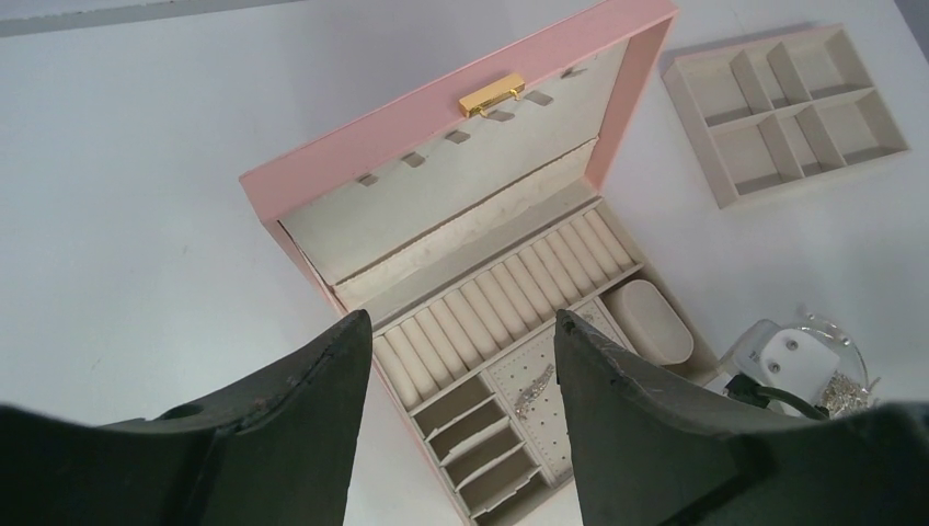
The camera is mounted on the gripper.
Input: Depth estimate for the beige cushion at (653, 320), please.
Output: 36.3 cm.
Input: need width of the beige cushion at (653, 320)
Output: 4.0 cm.
